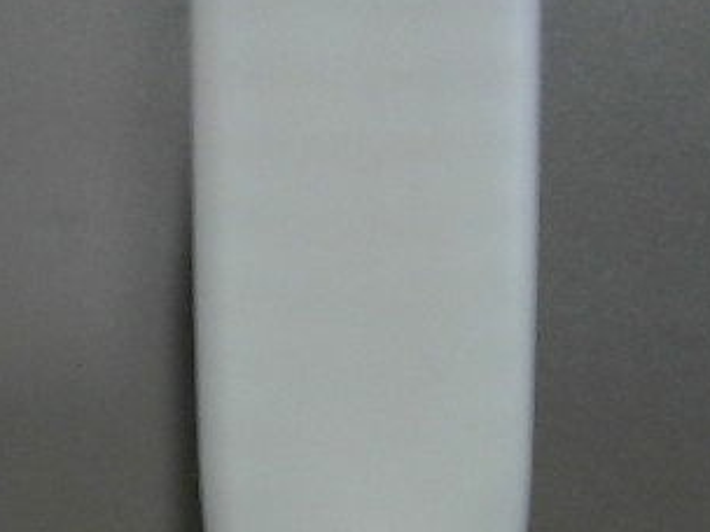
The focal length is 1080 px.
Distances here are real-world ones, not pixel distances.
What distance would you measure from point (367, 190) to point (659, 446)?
10.8 cm

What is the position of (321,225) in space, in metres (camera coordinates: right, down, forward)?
(-0.004, -0.005, 0.129)

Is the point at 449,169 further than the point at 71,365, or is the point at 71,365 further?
the point at 71,365

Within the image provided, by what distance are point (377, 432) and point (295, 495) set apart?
0.49 inches

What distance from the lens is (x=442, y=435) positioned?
13.1cm

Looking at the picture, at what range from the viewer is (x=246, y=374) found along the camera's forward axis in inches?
5.12

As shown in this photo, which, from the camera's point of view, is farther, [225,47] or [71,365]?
[71,365]

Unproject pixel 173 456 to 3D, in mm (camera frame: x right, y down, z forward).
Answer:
(-36, 38, 211)

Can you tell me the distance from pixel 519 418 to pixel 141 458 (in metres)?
0.10

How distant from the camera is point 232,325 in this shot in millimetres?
130

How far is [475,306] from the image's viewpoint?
135mm

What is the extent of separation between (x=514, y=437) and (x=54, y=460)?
110mm

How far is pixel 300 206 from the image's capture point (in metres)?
0.13

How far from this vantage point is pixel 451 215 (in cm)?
13.4

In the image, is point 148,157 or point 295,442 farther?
point 148,157

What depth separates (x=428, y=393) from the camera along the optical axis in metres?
0.13

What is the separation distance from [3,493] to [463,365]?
119 millimetres

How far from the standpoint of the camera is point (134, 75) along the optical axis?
215 millimetres

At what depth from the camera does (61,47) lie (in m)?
0.21

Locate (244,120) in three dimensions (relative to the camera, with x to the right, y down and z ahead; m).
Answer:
(-0.013, -0.018, 0.130)

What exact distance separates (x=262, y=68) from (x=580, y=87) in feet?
0.33
